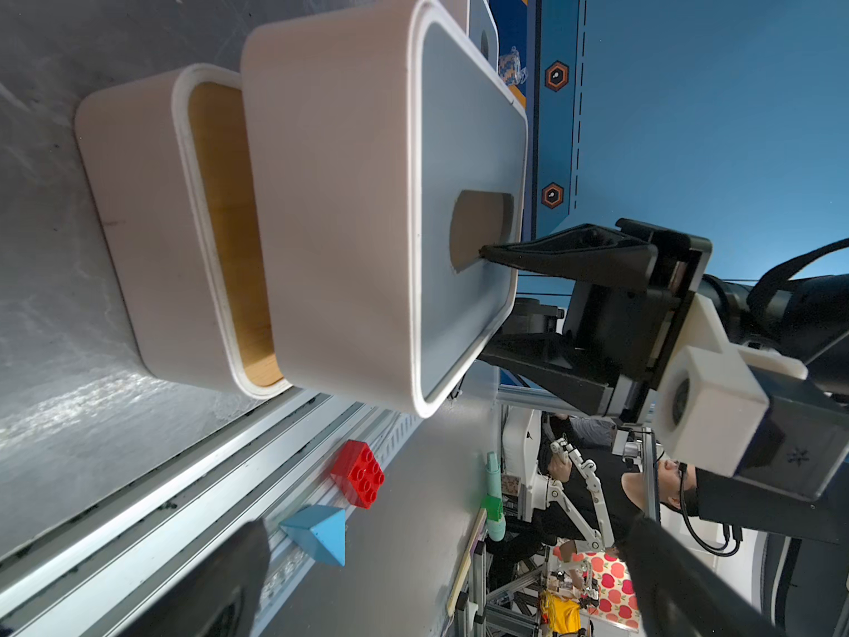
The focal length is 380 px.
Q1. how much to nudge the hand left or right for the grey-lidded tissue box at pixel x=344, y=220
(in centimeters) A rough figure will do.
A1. 3 centimeters to the left

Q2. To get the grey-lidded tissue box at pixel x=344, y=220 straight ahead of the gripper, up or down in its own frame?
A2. up

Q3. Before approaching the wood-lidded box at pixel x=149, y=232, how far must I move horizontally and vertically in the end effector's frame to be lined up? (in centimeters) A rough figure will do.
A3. 12 centimeters to the left, 5 centimeters up

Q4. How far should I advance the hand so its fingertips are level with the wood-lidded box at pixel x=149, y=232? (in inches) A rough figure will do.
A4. 3 inches

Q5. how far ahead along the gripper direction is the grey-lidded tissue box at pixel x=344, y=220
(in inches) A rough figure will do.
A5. 2 inches

